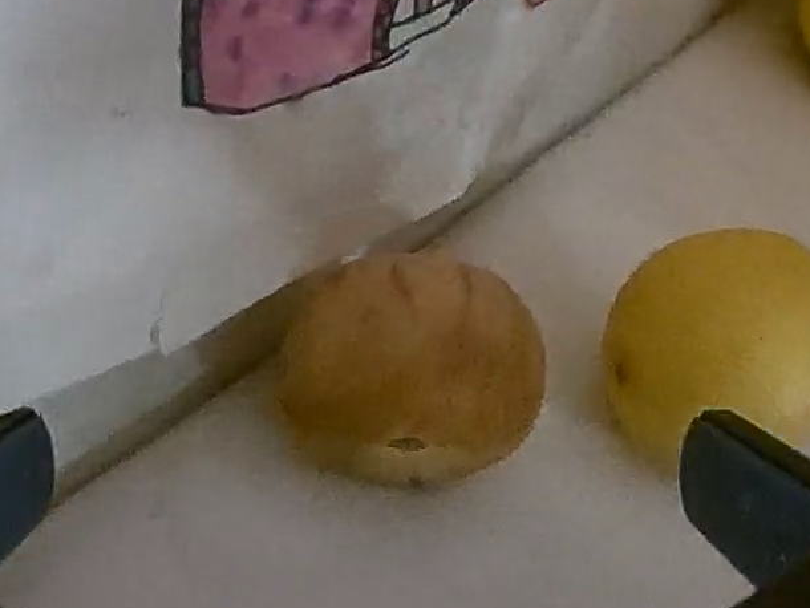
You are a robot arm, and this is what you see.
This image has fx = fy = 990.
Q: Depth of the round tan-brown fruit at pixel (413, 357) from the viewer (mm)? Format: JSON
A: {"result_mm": 167}
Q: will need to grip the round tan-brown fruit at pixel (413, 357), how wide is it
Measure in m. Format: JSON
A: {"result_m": 0.048}
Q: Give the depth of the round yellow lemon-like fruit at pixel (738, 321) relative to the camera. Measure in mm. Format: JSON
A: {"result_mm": 190}
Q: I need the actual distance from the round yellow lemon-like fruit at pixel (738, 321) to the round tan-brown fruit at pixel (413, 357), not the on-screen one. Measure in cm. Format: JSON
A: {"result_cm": 7.2}
